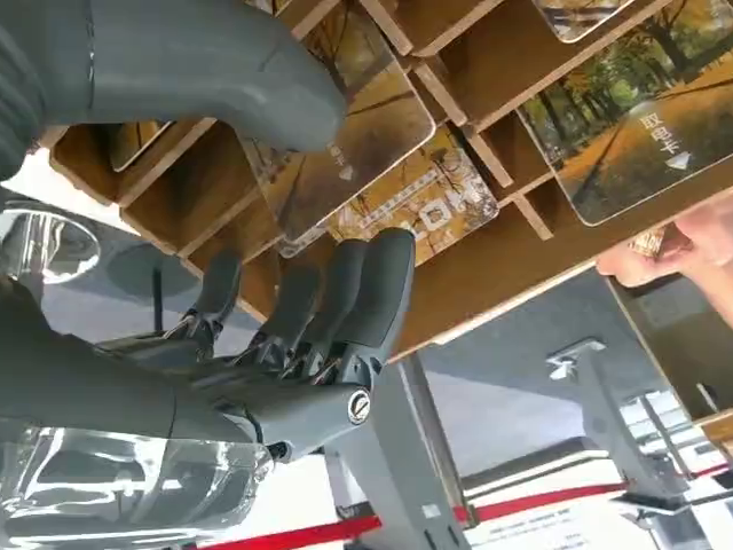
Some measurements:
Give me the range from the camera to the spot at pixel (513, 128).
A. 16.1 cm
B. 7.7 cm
A. 16.1 cm
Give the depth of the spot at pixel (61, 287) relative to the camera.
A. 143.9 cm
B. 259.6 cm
A. 143.9 cm
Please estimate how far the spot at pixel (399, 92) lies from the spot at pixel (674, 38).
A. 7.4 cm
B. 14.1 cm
A. 7.4 cm
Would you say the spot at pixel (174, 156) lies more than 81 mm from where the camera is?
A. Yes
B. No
A. Yes
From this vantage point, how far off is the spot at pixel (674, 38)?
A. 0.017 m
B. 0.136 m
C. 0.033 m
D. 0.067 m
B. 0.136 m
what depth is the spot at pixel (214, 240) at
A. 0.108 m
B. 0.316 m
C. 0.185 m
C. 0.185 m
